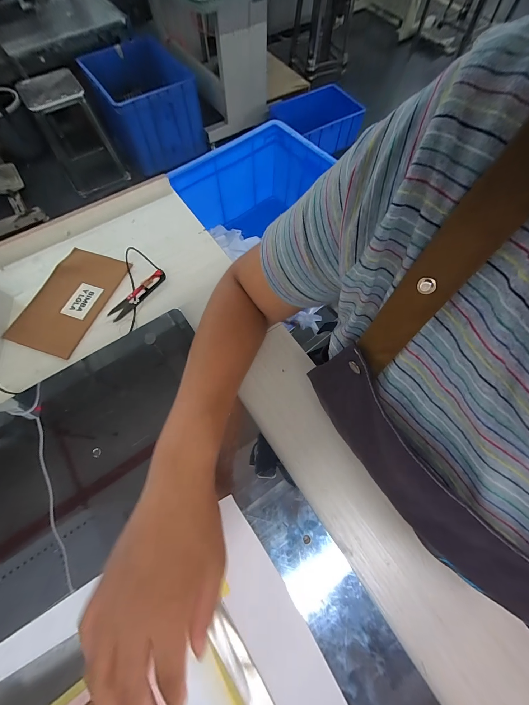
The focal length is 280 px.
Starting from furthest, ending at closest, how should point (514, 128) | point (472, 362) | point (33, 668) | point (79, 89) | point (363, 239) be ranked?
point (79, 89) > point (33, 668) > point (363, 239) > point (472, 362) > point (514, 128)

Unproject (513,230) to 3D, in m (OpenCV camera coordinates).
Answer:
(0.130, -0.064, 0.143)

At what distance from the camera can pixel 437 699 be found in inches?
9.49

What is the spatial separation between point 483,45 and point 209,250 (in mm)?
391

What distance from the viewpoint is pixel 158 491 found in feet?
0.68

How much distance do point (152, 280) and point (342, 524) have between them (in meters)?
0.42

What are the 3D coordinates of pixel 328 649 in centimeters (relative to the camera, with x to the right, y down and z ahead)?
(5.9, 27.4, 25.4)

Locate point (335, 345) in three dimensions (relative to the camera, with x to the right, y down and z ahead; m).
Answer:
(0.067, -0.007, 0.260)

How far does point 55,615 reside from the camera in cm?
26.2

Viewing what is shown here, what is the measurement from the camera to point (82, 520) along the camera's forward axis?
208.5 centimetres

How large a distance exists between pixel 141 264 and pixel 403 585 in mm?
539

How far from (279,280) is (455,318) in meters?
0.15

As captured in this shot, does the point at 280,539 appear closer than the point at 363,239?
No

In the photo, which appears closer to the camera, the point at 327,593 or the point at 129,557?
the point at 129,557

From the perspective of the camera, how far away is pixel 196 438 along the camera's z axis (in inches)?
9.19

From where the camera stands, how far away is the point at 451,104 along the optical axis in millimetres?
136

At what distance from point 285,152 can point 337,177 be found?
2.036ft

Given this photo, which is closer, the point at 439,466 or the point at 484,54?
the point at 484,54

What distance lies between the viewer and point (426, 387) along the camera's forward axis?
199 mm

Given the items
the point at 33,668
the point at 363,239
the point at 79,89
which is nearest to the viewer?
the point at 363,239

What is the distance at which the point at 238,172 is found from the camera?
701 millimetres

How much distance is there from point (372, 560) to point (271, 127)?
0.85 metres

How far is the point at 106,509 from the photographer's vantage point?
2.21 m
